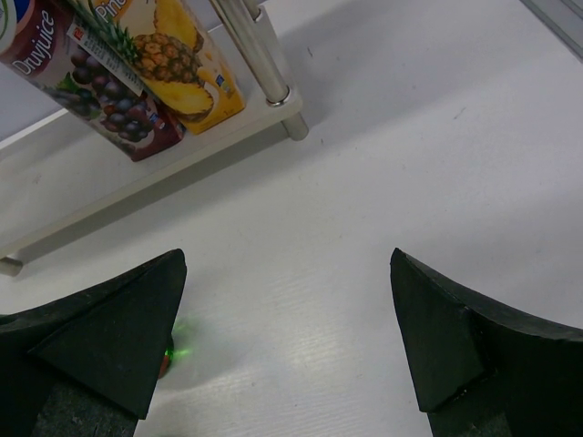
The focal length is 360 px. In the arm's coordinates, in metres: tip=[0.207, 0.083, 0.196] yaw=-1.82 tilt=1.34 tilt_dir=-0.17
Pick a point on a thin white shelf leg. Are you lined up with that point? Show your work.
Thin white shelf leg: pixel (266, 75)
Going straight down, the gripper lands at: (372, 328)
Offset right in the picture ≈ -0.065 m
Offset up in the picture ≈ 0.227 m
Picture right, in the arm's axes = (cos(yaw), sin(yaw)) = (cos(-1.82), sin(-1.82)) = (-0.247, -0.969)
Picture up, in the arm's axes = (-sin(yaw), cos(yaw)) = (0.969, -0.247)
Move = offset right × picture right + offset up × picture up = -0.065 × (-0.247, -0.969) + 0.227 × (0.969, -0.247) = (0.236, 0.007) m
New position = tip + move = (0.207, 0.083) + (0.236, 0.007) = (0.443, 0.090) m
Distance to move = √(0.236² + 0.007²) = 0.236 m
Lined up (within 0.02 m)? 0.236 ≥ 0.02, so no
